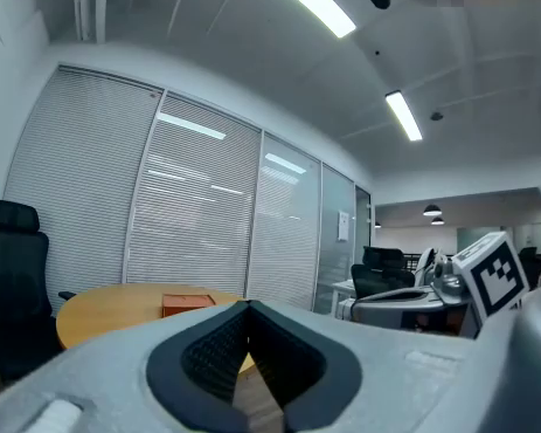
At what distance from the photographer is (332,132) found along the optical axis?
117.71 inches

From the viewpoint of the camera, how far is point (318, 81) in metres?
2.368

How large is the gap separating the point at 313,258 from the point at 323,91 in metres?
2.678

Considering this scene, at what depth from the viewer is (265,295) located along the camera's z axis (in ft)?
6.024

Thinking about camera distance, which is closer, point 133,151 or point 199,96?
point 133,151

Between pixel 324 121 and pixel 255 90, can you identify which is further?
pixel 324 121

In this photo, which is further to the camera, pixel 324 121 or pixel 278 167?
pixel 324 121

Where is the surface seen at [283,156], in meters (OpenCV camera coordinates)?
(0.166, -0.752, 2.139)

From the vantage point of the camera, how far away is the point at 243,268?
169.1cm

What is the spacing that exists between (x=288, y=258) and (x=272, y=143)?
1393 mm

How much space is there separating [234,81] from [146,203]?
1.684 meters

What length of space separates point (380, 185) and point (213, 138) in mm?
4046

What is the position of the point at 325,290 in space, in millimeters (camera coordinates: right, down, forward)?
(848, 1129, 2541)

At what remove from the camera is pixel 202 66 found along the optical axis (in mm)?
1486

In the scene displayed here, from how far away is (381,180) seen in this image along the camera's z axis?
3.974 metres

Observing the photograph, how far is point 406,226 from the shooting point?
5687 mm

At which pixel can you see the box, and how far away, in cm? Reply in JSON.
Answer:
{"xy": [188, 302], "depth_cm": 72.7}

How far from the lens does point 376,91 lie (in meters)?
2.351
